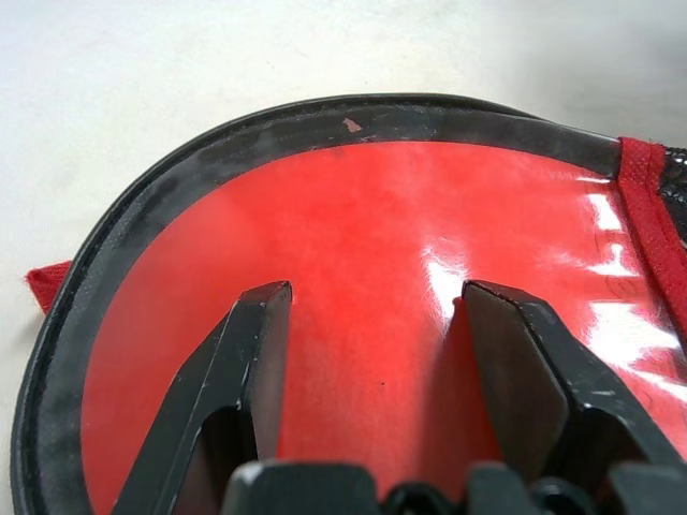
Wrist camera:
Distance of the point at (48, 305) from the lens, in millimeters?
The depth is 113 millimeters.
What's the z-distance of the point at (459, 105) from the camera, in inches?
Roughly 5.6 inches.
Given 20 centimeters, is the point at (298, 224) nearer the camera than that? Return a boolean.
True
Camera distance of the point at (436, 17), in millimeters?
About 214 millimeters from the camera.
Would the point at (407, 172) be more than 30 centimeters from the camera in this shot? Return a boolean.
False
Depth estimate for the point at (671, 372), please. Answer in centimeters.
Looks like 9.8 centimeters.
